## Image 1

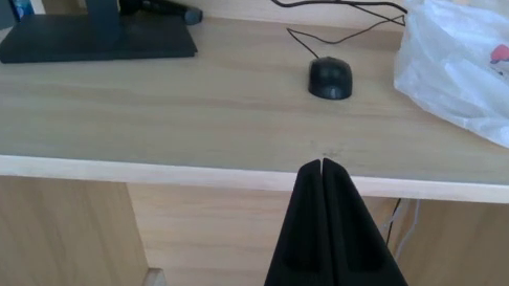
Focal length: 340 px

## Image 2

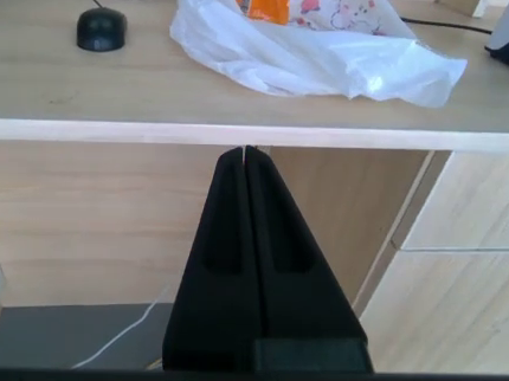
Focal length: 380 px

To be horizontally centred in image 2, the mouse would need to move right.
